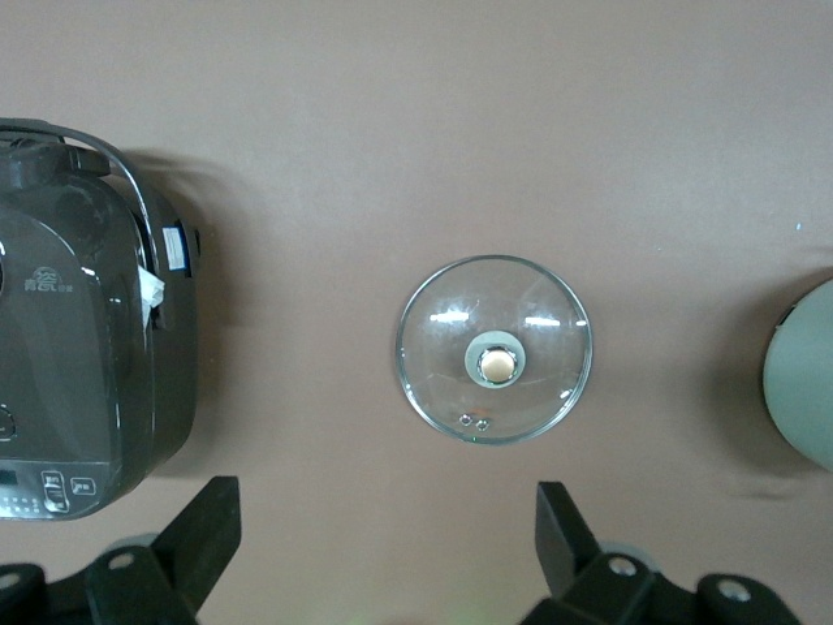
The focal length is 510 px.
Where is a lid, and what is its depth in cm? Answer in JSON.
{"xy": [492, 339], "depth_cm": 59.0}
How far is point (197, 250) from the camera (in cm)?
59.5
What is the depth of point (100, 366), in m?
0.443
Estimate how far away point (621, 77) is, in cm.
56.6
